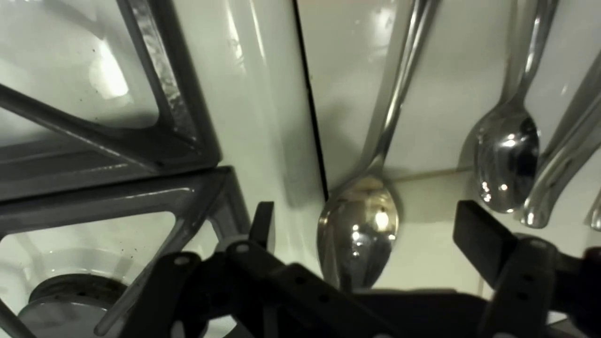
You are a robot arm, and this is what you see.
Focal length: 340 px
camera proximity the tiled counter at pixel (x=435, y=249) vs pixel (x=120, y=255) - the tiled counter at pixel (x=435, y=249)
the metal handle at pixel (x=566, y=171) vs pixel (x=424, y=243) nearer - the metal handle at pixel (x=566, y=171)
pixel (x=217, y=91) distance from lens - 14.6 centimetres
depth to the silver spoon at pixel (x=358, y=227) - 16.0 centimetres
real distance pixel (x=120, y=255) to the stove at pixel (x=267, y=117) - 15.3 centimetres
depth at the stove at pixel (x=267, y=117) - 15.2 centimetres
